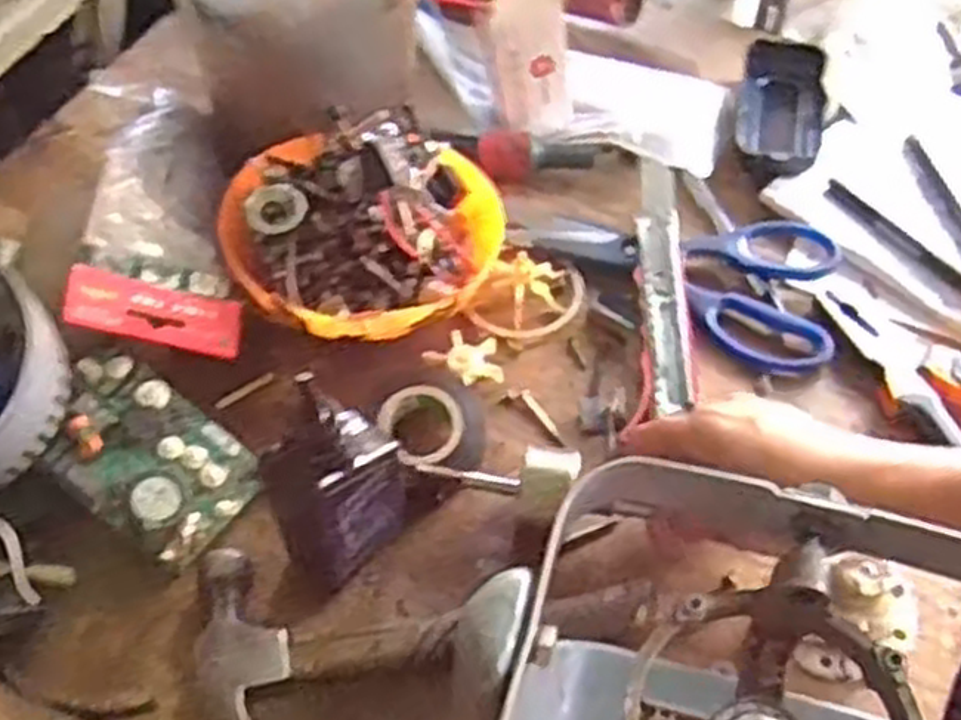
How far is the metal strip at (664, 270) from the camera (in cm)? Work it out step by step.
Opposite edges: (649, 158), (674, 413)
True size ≈ 14.2 cm
Apparent size = √((674 − 649)² + (413 − 158)²) = 256 px
Focal length ≈ 1060 px
Depth = focal length × true size / apparent size = 1060 × 14.2 / 256 = 58.8 cm
